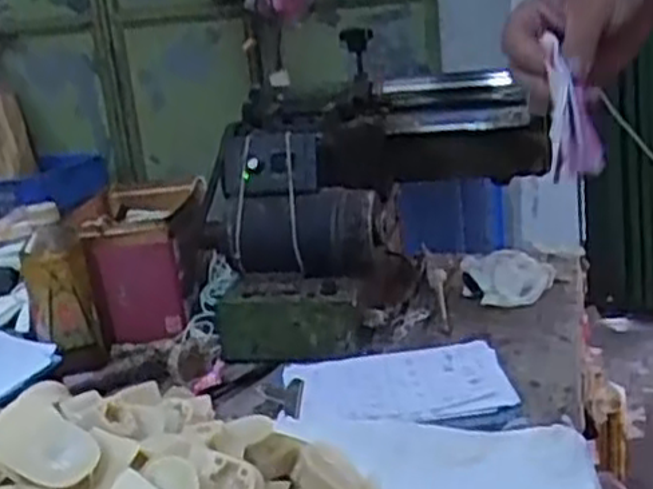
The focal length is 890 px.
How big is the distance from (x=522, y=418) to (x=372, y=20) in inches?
52.19

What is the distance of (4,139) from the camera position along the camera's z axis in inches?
107.00

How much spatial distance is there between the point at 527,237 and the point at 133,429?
2.202 metres

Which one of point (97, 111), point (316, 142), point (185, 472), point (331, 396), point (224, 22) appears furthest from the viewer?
point (97, 111)

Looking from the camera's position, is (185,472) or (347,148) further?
(347,148)

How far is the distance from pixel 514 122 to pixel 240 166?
0.943ft

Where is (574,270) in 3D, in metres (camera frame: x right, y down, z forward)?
(0.302, 0.032, 1.076)

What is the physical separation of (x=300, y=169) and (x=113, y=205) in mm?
360

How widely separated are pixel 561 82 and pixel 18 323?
0.658m

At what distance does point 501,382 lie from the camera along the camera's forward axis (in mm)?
808

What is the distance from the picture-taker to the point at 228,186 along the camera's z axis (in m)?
0.945

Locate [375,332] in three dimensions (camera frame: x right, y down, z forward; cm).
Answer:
(5.1, 9.1, 92.8)

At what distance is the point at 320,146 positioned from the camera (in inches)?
36.91

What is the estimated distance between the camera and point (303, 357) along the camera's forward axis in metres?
0.918

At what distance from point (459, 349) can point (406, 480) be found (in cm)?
23.7

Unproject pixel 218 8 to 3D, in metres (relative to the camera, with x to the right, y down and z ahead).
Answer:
(-0.275, -0.603, 2.297)

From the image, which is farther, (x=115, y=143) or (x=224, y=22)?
(x=115, y=143)

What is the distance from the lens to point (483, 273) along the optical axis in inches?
40.13

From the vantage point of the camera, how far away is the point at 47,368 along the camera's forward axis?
0.898 metres

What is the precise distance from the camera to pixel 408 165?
102.2 cm

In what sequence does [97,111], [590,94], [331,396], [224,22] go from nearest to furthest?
[590,94] < [331,396] < [224,22] < [97,111]

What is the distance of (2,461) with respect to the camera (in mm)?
496

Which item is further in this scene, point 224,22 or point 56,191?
point 56,191
